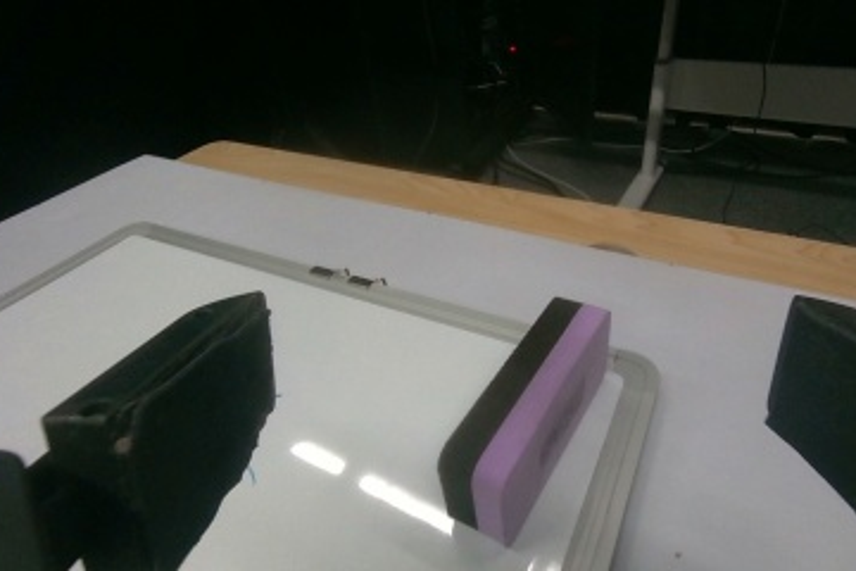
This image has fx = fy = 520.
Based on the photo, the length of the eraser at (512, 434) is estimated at 11.0 centimetres.
